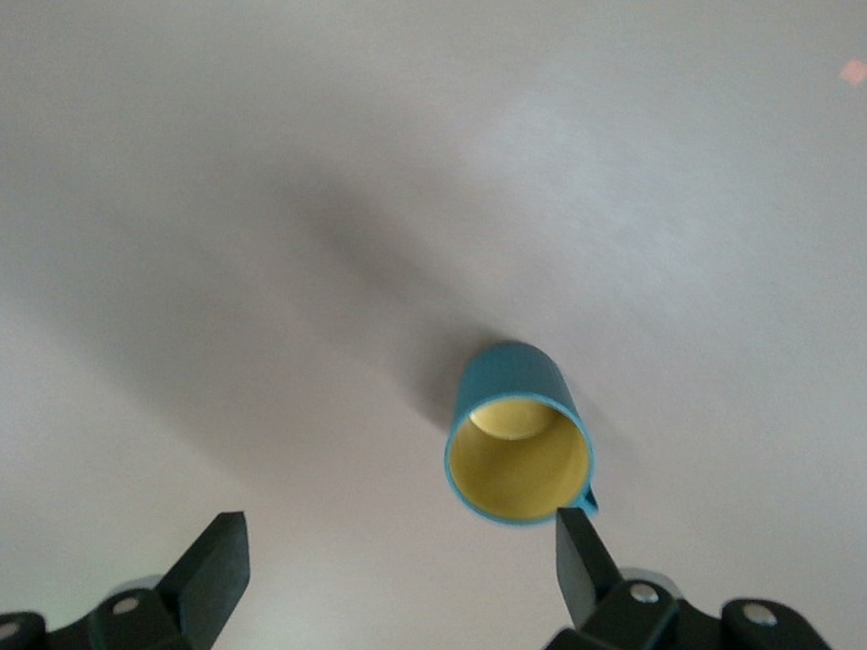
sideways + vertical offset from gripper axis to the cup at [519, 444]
70 millimetres right, then 45 millimetres down

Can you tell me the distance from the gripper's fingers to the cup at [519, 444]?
214 millimetres

